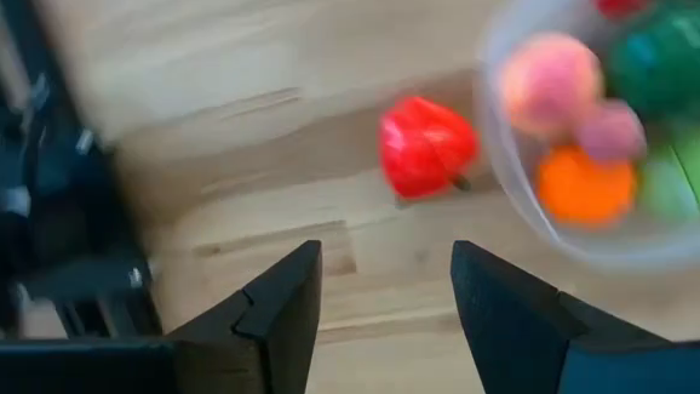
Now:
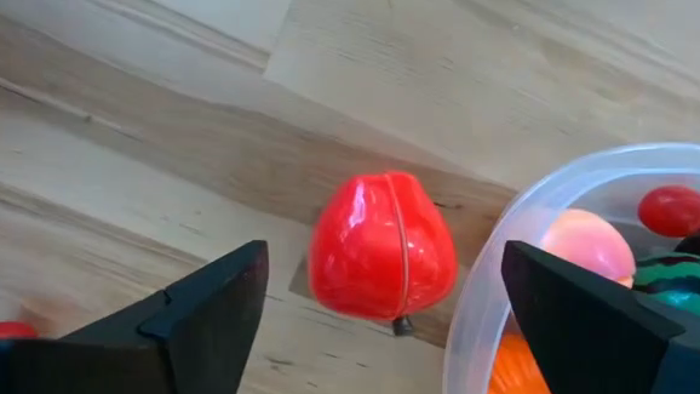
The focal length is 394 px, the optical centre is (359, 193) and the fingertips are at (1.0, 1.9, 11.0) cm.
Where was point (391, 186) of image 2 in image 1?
[405, 111]
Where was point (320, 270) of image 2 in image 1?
[396, 184]
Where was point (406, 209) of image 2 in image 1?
[420, 119]
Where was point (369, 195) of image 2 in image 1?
[399, 124]
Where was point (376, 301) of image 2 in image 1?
[434, 179]
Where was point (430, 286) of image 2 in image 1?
[461, 152]
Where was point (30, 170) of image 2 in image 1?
[235, 226]
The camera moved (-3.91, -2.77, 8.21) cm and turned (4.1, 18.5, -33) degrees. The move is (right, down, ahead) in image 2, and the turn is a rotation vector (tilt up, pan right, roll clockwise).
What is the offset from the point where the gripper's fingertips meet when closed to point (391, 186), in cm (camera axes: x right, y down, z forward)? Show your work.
In image 1: (405, 111)
Lens distortion: small
With the camera's turn undone = (405, 111) rotated by (-4.1, -18.5, 33) degrees = (313, 141)
Parallax in x = 313 - 391 = -78 px
Pixels from centre = 313 - 359 = -46 px
Depth = (focal length * move right - pixels from centre * move ahead) / parallax = (394 * (-3.91) - (-46) * 8.21) / (-78) = (-1540.54 - (-377.66)) / (-78) = -1162.88 / (-78) = 14.9 cm
Right of the camera = (x - centre x) * depth / focal length = (391 - 359) * 14.9 / 394 = 1.2 cm
Down from the camera = (y - centre y) * depth / focal length = (186 - 193) * 14.9 / 394 = -0.3 cm
Offset = (right, down, depth) - fingertips = (1.2, -0.3, 14.9) - (1.0, 1.9, 11.0) = (0.2, -2.2, 3.9) cm
Between the fingers? no
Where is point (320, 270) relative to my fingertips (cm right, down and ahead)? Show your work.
In image 1: (396, 184)
Lens distortion: small
With the camera's turn undone = (396, 184) rotated by (-4.1, -18.5, 33) degrees = (265, 197)
Parallax in y = 197 - 270 = -73 px
Pixels from centre = 197 - 193 = 4 px
Depth = (focal length * move down - pixels from centre * move ahead) / parallax = (394 * (-2.77) - 4 * 8.21) / (-73) = (-1091.38 - 32.84) / (-73) = -1124.22 / (-73) = 15.4 cm
Right of the camera = (x - centre x) * depth / focal length = (320 - 359) * 15.4 / 394 = -1.5 cm
Down from the camera = (y - centre y) * depth / focal length = (270 - 193) * 15.4 / 394 = 3.0 cm
Offset = (right, down, depth) - fingertips = (-1.5, 3.0, 15.4) - (1.0, 1.9, 11.0) = (-2.5, 1.1, 4.4) cm
Between the fingers? no
